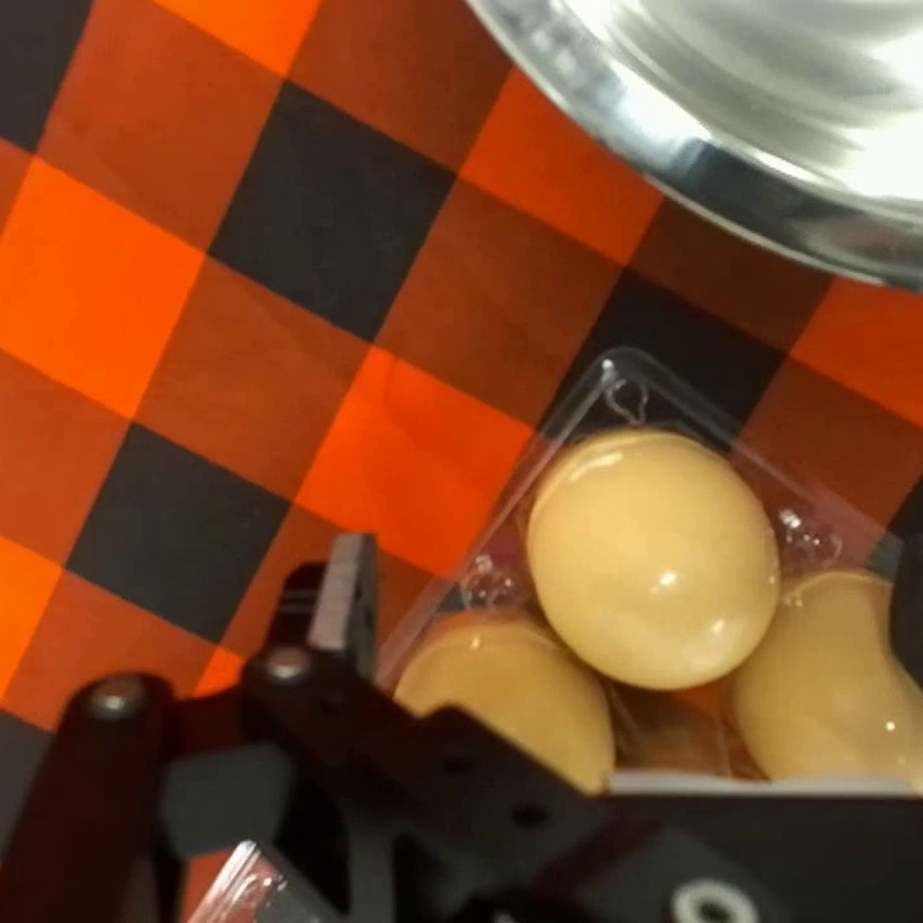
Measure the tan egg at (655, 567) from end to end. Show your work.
Actual size ≈ 4.8 cm
Endpoints: (624, 431), (683, 687)
Apparent size = √((683 - 624)² + (687 - 431)²) = 263 px
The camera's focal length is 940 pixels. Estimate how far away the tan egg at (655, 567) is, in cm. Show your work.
Depth = focal length · actual size / apparent size = 940 · 4.8 / 263 = 17.2 cm
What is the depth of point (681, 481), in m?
0.165
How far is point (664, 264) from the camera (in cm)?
20.1
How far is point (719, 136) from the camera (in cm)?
12.2
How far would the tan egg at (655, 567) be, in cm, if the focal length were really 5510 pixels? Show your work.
Depth = focal length · actual size / apparent size = 5510 · 4.8 / 263 = 100.6 cm
